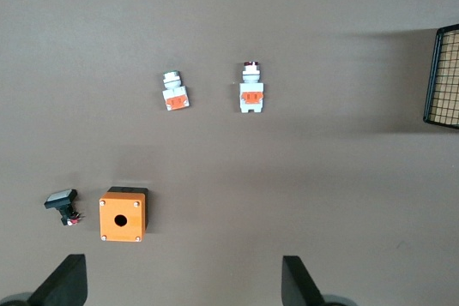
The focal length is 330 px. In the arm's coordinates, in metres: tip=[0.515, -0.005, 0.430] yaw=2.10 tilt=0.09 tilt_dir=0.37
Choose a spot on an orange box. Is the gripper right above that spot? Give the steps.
Orange box: pixel (123, 206)
Where the gripper would land: (202, 140)
Gap right in the picture ≈ -0.136 m
Gap up in the picture ≈ -0.099 m
Picture right, in the arm's axes = (cos(yaw), sin(yaw)) = (cos(2.10), sin(2.10)) = (-0.505, 0.863)
Picture up, in the arm's axes = (-sin(yaw), cos(yaw)) = (-0.863, -0.505)
Move = gap right × picture right + gap up × picture up = -0.136 × (-0.505, 0.863) + (-0.099) × (-0.863, -0.505) = (0.154, -0.067) m
Goal = tip + move = (0.515, -0.005) + (0.154, -0.067) = (0.669, -0.072) m
Distance to move = √(0.154² + (-0.067)²) = 0.168 m
Lined up (within 0.02 m)? 0.168 ≥ 0.02, so no
